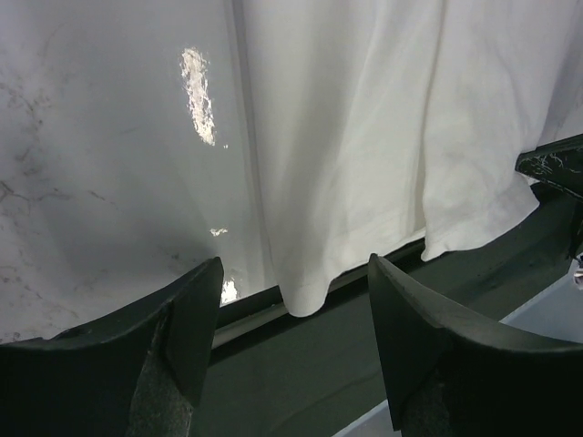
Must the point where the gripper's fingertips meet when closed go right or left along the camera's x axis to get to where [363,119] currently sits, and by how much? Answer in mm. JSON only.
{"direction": "right", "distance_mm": 32}

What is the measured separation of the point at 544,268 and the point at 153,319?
1.307 ft

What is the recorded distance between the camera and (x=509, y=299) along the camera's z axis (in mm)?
340

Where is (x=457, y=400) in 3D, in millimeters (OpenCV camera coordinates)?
(30, 34, 66)

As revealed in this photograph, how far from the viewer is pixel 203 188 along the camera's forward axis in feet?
0.439

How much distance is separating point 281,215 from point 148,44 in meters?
0.082

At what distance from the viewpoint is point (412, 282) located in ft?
0.361

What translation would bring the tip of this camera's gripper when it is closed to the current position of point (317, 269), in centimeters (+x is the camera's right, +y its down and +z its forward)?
(1.2, 0.6, 2.5)

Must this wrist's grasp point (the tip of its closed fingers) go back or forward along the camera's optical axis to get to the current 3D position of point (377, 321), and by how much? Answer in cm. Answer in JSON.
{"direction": "back", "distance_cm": 1.8}

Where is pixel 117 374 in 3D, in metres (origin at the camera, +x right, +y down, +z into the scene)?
(-0.032, 0.028, 0.063)

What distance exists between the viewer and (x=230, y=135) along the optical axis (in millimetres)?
131

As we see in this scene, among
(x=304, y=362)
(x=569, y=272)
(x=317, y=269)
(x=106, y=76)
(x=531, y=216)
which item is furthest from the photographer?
(x=569, y=272)

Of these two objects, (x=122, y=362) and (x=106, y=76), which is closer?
(x=122, y=362)

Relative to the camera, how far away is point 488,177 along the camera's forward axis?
224 millimetres

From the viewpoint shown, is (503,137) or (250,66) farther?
(503,137)

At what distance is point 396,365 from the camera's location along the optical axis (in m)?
0.105

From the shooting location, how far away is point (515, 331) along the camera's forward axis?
0.073 meters

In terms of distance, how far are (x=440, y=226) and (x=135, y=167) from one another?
6.23 inches

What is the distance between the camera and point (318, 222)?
0.172 m

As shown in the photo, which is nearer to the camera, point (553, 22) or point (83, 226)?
point (83, 226)

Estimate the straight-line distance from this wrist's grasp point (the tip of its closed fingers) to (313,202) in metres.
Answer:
0.032

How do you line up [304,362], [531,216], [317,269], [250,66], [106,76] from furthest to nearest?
[531,216] → [304,362] → [317,269] → [250,66] → [106,76]

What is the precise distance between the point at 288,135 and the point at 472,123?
0.124 metres

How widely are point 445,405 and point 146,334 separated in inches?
2.51

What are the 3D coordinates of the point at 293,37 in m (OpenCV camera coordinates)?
(-0.001, -0.066, 0.129)

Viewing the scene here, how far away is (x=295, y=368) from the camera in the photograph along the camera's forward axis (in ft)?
0.664

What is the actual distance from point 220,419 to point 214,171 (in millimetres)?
133
